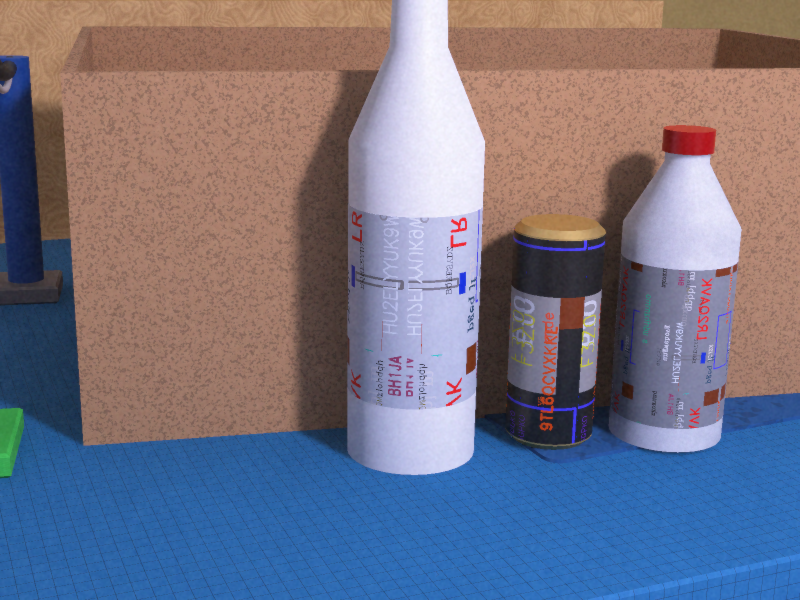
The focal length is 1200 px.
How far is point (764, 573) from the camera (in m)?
0.593
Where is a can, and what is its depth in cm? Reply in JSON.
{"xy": [554, 330], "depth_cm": 69.1}
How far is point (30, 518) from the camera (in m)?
0.624
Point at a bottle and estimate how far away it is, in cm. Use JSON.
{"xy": [675, 302], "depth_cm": 69.0}
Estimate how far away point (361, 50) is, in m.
1.079
